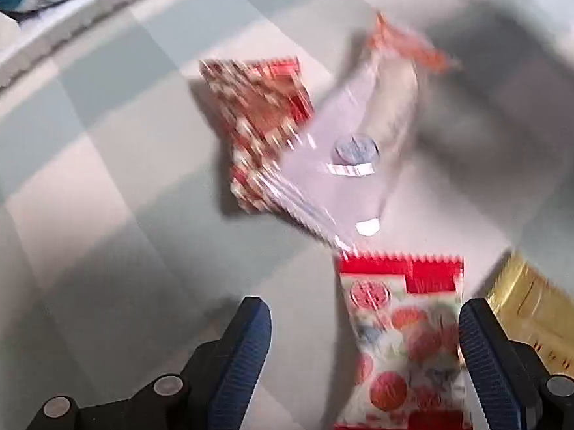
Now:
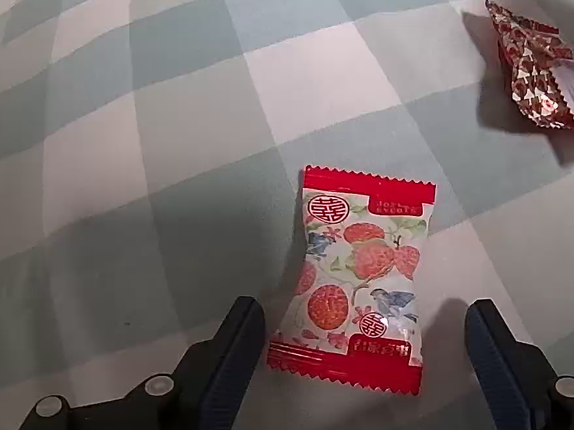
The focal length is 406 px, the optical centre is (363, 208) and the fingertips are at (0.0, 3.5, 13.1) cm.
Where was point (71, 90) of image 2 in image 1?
out of view
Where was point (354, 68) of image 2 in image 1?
[89, 190]
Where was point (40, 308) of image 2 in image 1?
out of view
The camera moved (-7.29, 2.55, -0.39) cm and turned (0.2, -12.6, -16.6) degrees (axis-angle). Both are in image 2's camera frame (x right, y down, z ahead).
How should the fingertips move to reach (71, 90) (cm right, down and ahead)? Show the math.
Match in image 1: out of view, so can't triangulate
Depth ≈ 16.4 cm
Right of the camera ≈ -15.2 cm
Down from the camera ≈ -6.2 cm
Offset = (right, down, depth) − fingertips = (-15.2, -6.2, 16.4) − (0.0, 3.5, 13.1) = (-15.2, -9.7, 3.3) cm
Is that point where the fingertips would close? no
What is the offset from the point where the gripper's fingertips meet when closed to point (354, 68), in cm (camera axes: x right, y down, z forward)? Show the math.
Match in image 1: (89, 190)
Lens distortion: too large to triangulate
Depth ≈ 17.2 cm
Right of the camera ≈ -0.4 cm
Down from the camera ≈ -6.2 cm
Offset = (right, down, depth) − fingertips = (-0.4, -6.2, 17.2) − (0.0, 3.5, 13.1) = (-0.4, -9.7, 4.1) cm
Is that point where the fingertips would close? no
